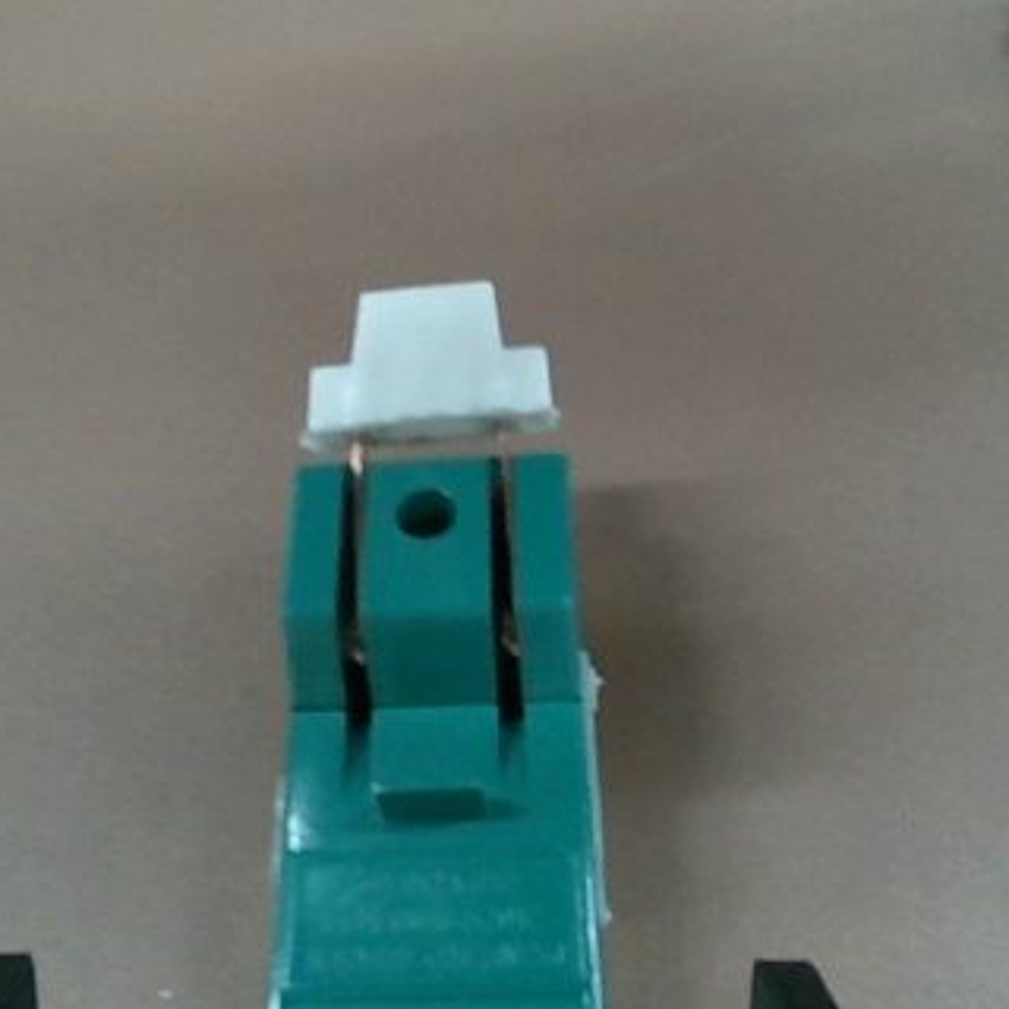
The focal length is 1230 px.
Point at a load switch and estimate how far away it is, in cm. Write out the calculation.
Location: (433, 868)
Edges: (279, 794), (600, 794)
Span in pixels = 600 − 279 = 321 px
Actual span ≈ 4.5 cm
Distance = focal length × actual span / span in pixels = 1230 × 4.5 / 321 = 17.2 cm
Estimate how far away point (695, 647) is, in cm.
21.5
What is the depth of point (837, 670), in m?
0.210
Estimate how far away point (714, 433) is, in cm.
24.1
